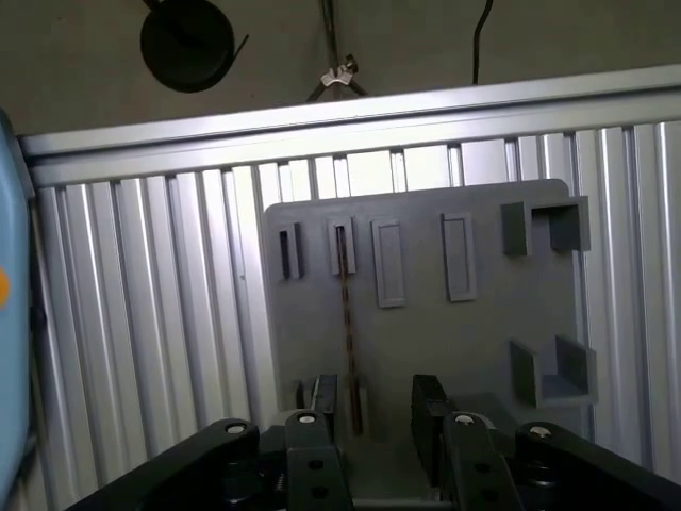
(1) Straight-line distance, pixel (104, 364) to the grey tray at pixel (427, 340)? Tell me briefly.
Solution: My estimate is 23.1 cm.
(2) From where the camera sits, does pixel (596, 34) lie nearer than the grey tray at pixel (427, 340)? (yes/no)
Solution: No.
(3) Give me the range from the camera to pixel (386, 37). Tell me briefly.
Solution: 105.0 cm, roughly.
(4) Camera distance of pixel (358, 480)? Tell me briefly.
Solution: 30.0 cm or so.
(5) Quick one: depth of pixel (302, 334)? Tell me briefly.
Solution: Looks like 29.1 cm.
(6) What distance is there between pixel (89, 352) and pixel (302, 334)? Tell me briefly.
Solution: Estimated: 15.6 cm.
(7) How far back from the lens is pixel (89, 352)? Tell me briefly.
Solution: The depth is 30.2 cm.
